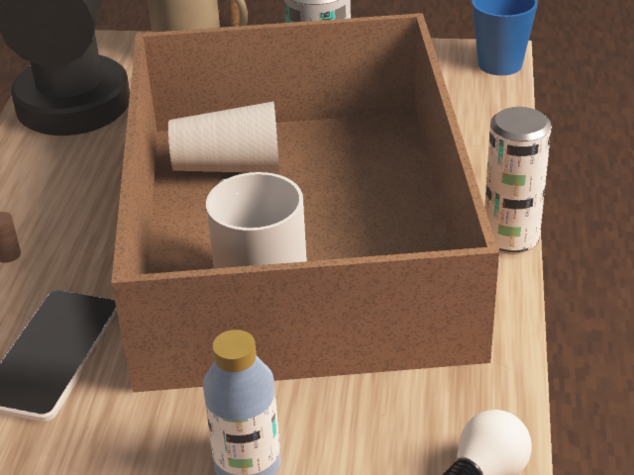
Operator: Depth of the cup at pixel x=502, y=34 from the viewer? Tell me briefly.
Robot: Maybe 129.0 cm.
Operator: Is the bottle at pixel x=241, y=408 further back in the scene than point x=443, y=212?
Robot: no
Operator: What's the distance from my viewpoint to the phone at pixel x=52, y=353? Answer in a sentence.
Robot: The camera is 98.5 cm from the phone at pixel x=52, y=353.
Operator: quick q: point x=323, y=461 farther from cam than point x=612, y=147?
Robot: no
Operator: is point x=255, y=110 behind point x=186, y=21 depth-wise
Robot: no
Operator: How far into the scene is point x=377, y=32, counting from the camera? Answer in a sentence.
Robot: I'd estimate 120.7 cm.
Operator: Give the depth of point x=236, y=64 relative to the camera. Tell me briefly.
Robot: Depth: 121.8 cm.
